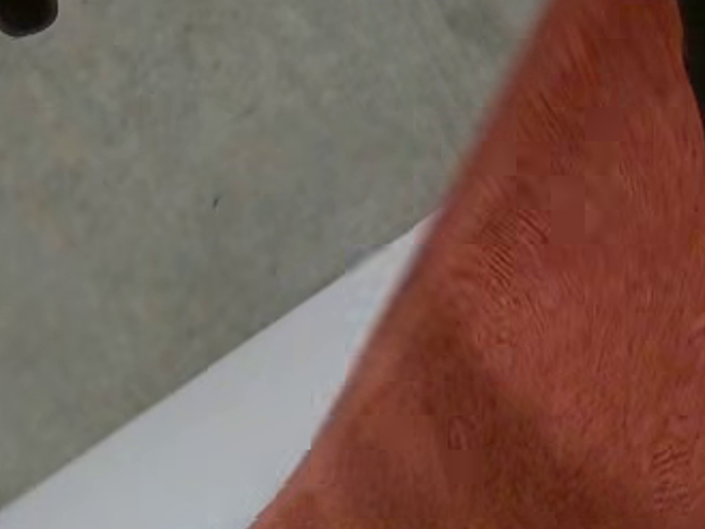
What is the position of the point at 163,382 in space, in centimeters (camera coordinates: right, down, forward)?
(-13.8, 8.6, 61.9)

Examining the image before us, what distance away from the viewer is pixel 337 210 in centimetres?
62.9

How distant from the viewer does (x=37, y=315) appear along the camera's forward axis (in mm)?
584

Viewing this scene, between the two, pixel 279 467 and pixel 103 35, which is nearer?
pixel 279 467

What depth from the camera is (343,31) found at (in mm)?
601

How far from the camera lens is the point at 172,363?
0.62 metres

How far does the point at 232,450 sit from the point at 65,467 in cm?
17.1

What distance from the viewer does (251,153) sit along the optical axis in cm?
60.1

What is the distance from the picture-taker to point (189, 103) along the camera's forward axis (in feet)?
1.91

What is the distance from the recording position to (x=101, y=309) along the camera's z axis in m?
0.60

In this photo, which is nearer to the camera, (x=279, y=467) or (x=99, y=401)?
(x=279, y=467)

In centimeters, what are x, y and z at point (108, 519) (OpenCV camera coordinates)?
(-14.7, 15.3, 51.3)

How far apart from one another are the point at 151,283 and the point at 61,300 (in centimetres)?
6.2

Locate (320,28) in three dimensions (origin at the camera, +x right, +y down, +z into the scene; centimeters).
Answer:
(-2.3, -16.9, 59.6)

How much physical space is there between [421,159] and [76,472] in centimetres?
33.6

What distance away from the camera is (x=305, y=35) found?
59.4cm

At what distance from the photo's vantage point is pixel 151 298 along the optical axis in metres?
0.60

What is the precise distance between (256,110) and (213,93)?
3.3 centimetres

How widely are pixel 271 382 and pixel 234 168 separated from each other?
155 mm

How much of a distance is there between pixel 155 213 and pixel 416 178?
0.20 m
